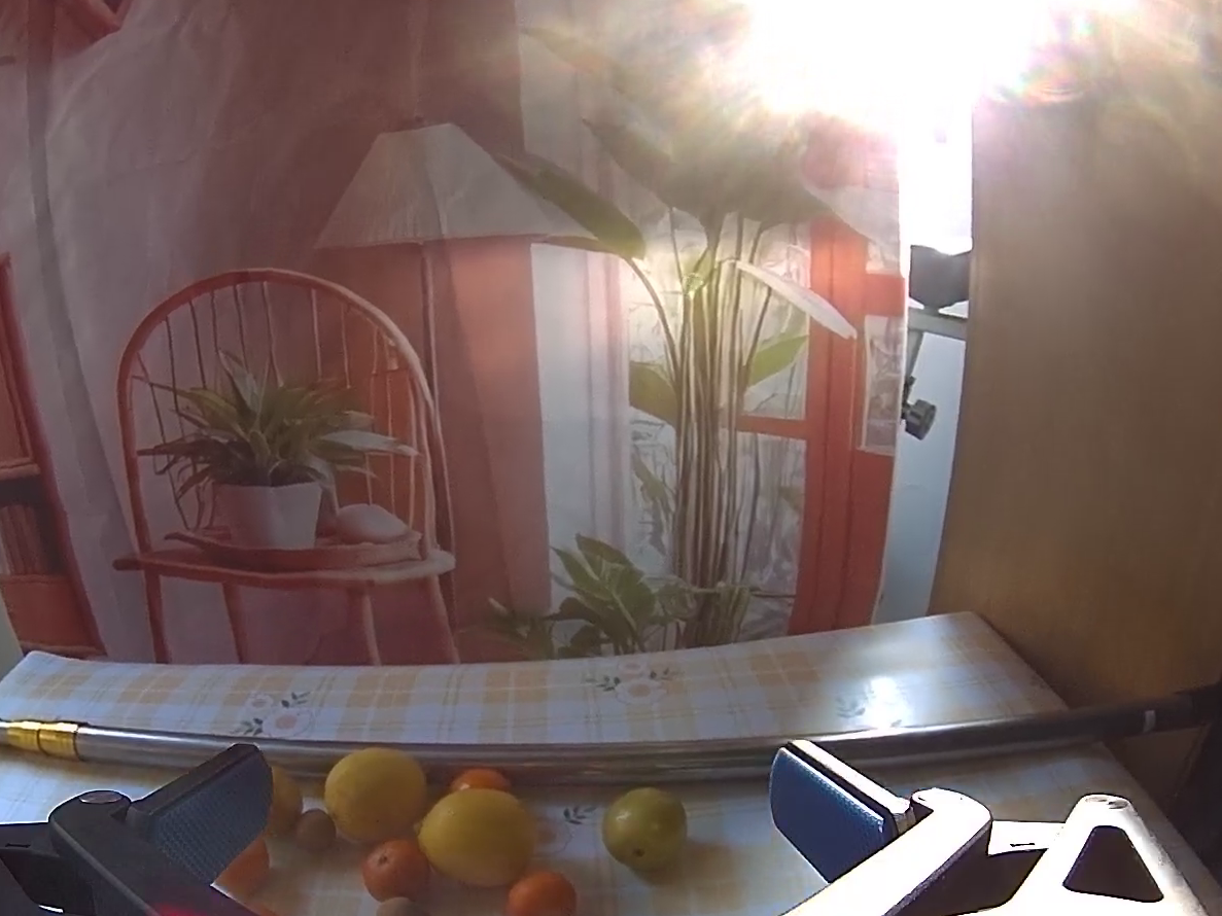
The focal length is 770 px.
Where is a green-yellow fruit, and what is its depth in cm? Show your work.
Position in the image: (646, 826)
Endpoints: (602, 829), (686, 829)
Size in the image = 686 - 602 = 84 px
Physical size ≈ 4.6 cm
Distance = focal length × physical size / size in the image = 770 × 4.6 / 84 = 42.2 cm
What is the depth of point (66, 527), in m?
0.920
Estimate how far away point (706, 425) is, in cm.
77.7
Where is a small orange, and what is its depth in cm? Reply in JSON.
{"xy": [543, 901], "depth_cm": 36.5}
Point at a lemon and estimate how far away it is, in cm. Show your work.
Position in the image: (377, 789)
Endpoints: (323, 795), (426, 795)
Size in the image = 426 - 323 = 103 px
Physical size ≈ 6.1 cm
Distance = focal length × physical size / size in the image = 770 × 6.1 / 103 = 45.6 cm
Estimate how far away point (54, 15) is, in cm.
61.8
